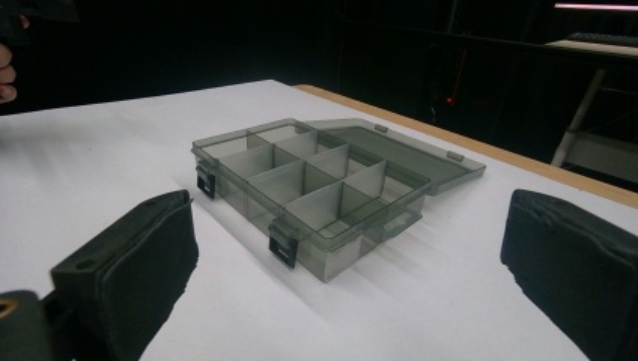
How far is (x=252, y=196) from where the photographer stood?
26.2cm

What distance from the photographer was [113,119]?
474 millimetres

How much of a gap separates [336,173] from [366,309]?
16.2 centimetres

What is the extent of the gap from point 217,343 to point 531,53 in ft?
3.681

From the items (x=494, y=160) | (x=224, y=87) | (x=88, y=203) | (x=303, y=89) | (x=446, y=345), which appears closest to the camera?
(x=446, y=345)

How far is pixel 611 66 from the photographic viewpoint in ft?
2.695

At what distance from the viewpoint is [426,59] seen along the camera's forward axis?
1.493 m

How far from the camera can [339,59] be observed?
1.519 m

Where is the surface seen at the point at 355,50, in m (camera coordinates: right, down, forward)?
(0.179, -0.623, 1.565)

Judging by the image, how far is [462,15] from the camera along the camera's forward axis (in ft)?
5.396

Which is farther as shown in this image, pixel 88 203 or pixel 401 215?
pixel 88 203

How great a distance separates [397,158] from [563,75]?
1697 mm

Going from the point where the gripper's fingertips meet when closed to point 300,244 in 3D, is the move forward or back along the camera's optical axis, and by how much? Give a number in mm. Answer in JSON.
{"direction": "forward", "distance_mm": 118}

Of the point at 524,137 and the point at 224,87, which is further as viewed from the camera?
the point at 524,137

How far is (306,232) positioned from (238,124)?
1.057 ft

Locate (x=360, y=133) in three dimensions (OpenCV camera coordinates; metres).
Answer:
(0.060, -0.067, 0.468)

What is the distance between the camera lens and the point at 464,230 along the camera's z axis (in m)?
0.297

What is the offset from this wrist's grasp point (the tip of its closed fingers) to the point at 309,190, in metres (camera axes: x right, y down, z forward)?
(-0.018, 0.003, 0.202)

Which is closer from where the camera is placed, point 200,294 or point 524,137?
point 200,294

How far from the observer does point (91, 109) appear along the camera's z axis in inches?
19.78

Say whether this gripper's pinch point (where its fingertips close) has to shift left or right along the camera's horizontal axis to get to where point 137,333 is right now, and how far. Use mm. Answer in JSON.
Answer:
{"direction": "left", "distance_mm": 45}

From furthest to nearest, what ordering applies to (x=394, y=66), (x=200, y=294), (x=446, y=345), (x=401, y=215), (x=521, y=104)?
(x=521, y=104), (x=394, y=66), (x=401, y=215), (x=200, y=294), (x=446, y=345)

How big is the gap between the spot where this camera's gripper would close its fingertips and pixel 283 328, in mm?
123

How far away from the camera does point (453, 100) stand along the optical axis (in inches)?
74.01

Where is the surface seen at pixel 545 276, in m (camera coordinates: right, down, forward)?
(0.050, 0.021, 0.072)

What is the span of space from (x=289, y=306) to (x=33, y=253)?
0.636ft

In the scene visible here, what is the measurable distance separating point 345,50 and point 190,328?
4.952 feet
